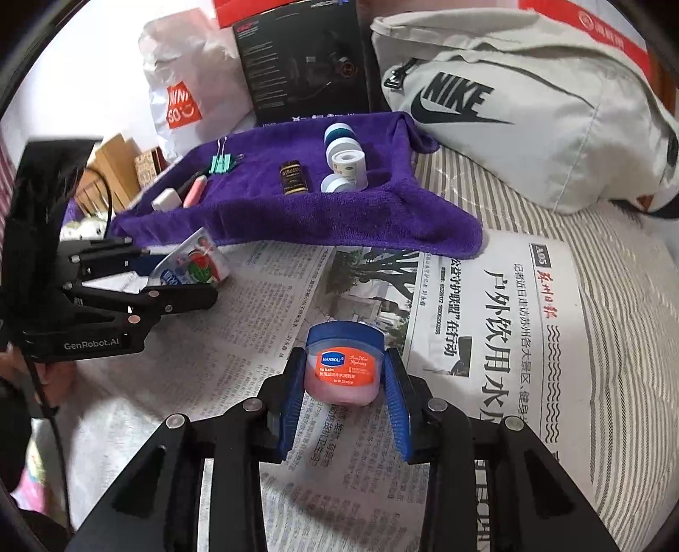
What is the depth value of the point at (280, 285)? Answer: 17.0 cm
Range to the point at (190, 247)? Answer: 15.4 cm
Where along the depth axis is the point at (373, 404), counting from the camera? Answer: 11.4 cm
Give me the depth of the point at (324, 87). Answer: 31.3 cm
distance camera the point at (433, 150) Answer: 26.8 cm
Can you tell how far the point at (437, 367) is from the camera? Answer: 12.0 cm
What's the camera depth reading for the point at (190, 166)? Answer: 32.0 cm
